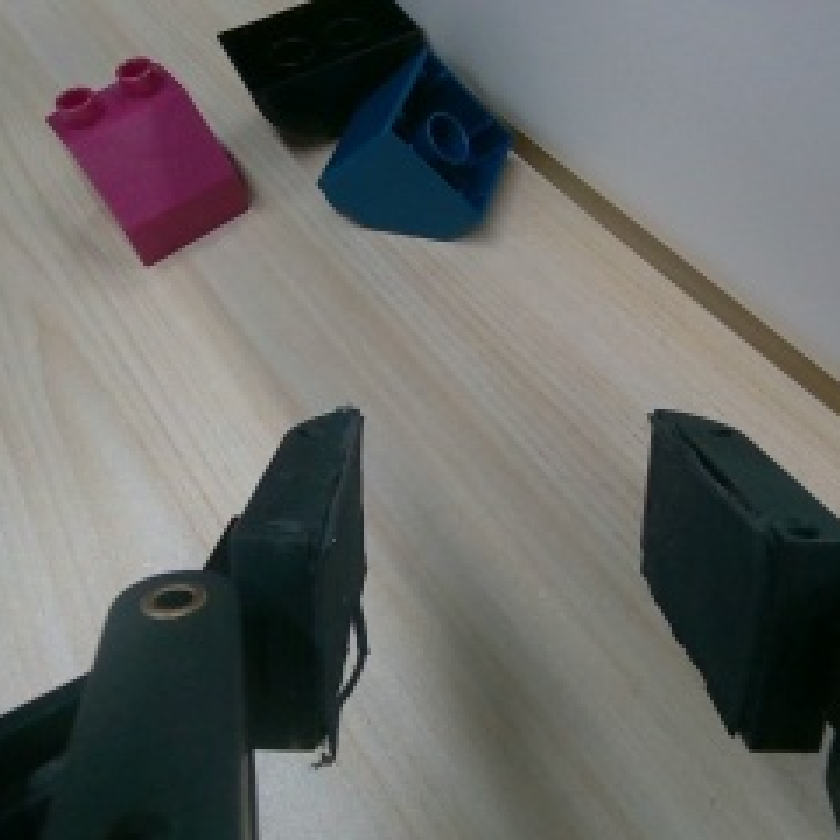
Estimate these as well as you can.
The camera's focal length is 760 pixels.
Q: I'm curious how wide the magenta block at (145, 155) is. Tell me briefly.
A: Probably around 3.0cm.
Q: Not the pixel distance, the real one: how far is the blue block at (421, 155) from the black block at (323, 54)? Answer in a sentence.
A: The distance is about 4.8cm.
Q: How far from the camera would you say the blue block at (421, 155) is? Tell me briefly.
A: Looks like 18.0cm.
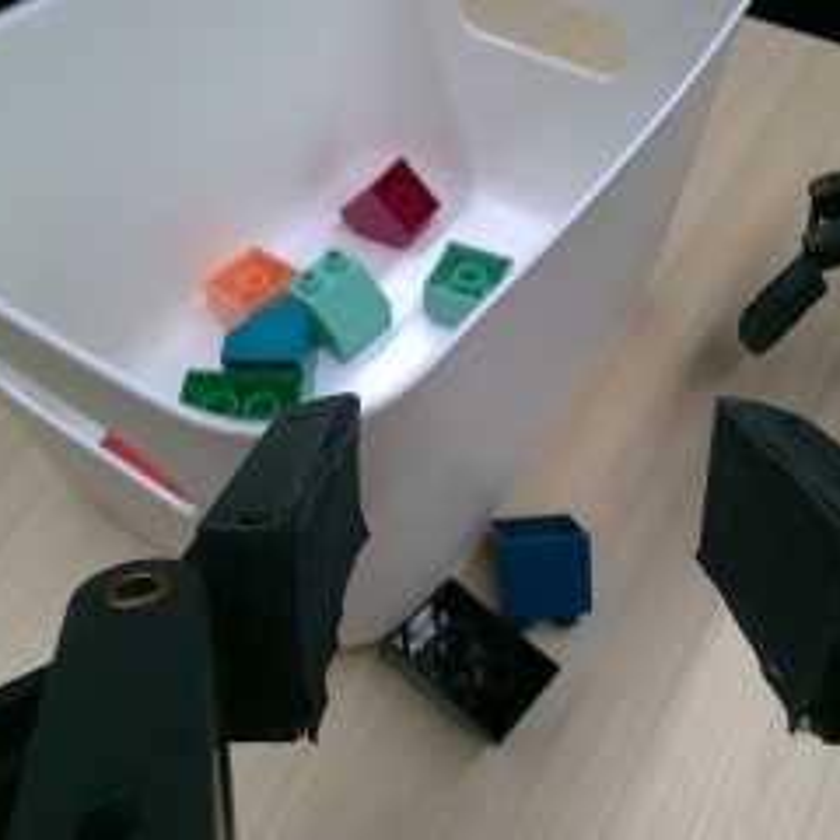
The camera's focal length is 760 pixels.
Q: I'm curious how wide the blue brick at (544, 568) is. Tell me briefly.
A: Probably around 3.2cm.
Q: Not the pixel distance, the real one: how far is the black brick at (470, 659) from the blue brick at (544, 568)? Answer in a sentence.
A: The distance is about 4.0cm.
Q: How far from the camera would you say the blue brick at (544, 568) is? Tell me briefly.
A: Looks like 26.1cm.
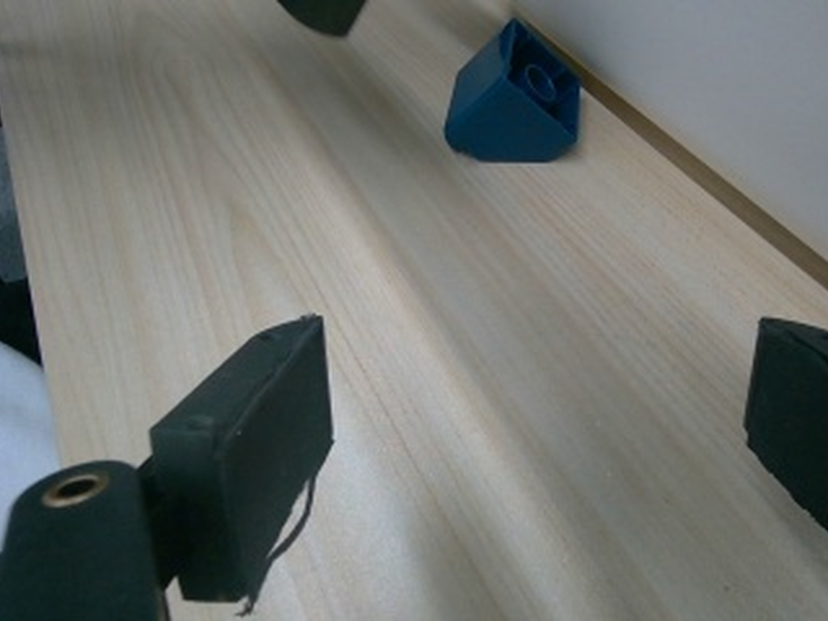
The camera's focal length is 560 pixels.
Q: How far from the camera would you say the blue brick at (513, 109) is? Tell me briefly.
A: Looks like 17.3cm.
